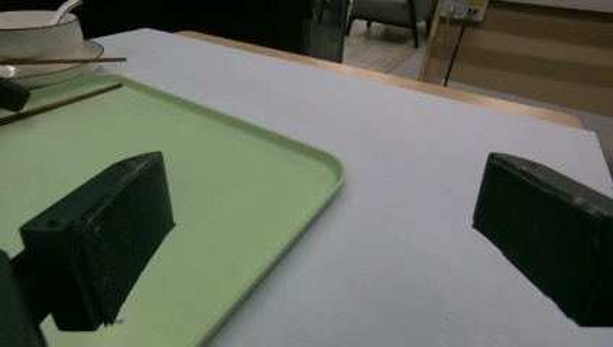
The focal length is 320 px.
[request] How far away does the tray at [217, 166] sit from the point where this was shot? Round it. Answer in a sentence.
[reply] As far as I can tell, the tray at [217, 166] is 11 inches from the camera.
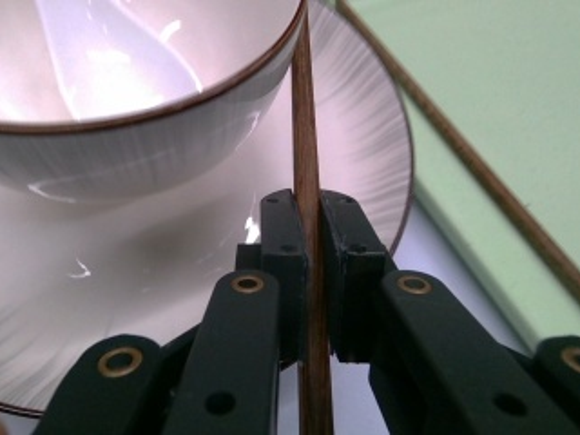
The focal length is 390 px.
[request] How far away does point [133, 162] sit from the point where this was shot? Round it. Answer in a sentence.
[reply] As far as I can tell, point [133, 162] is 3 inches from the camera.
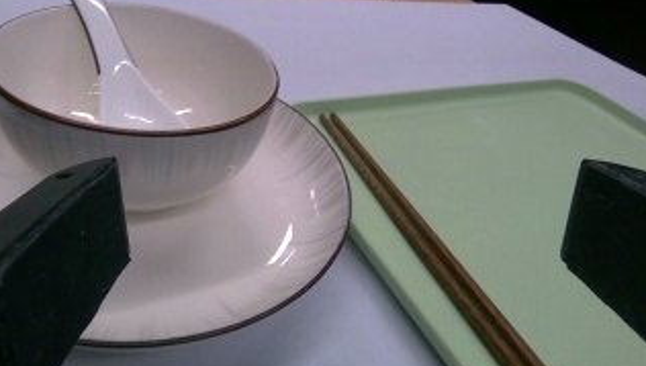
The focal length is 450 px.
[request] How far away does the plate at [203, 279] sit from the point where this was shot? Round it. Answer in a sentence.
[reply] As far as I can tell, the plate at [203, 279] is 7 inches from the camera.
